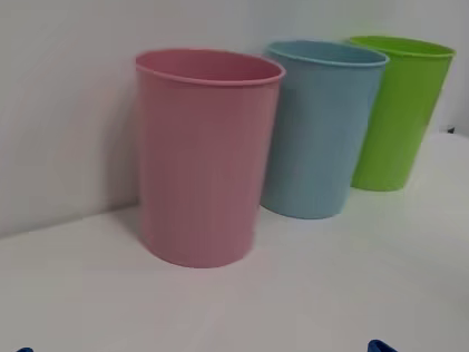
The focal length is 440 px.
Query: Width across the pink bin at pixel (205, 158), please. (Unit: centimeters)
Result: Just about 14.6 cm.
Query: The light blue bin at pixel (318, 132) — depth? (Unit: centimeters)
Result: Its depth is about 57.6 cm.
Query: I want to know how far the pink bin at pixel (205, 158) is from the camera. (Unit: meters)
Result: Around 0.457 m.
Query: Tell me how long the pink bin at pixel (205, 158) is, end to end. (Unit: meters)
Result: I'd put the pink bin at pixel (205, 158) at 0.270 m.
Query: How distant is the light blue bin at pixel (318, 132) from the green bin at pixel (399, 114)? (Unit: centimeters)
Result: ~17.6 cm
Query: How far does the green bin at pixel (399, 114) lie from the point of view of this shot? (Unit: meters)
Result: Roughly 0.662 m.
